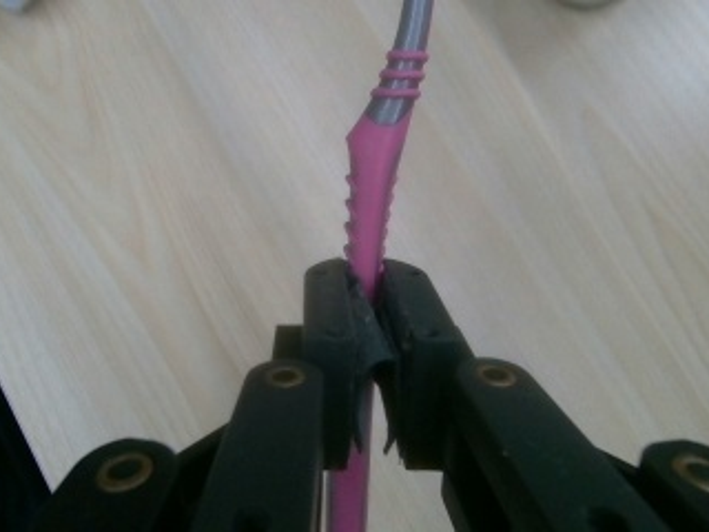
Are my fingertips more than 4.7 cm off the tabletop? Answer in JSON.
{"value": true}
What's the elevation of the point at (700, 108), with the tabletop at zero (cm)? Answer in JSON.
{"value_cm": 0.0}
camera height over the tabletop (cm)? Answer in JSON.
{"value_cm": 18.4}
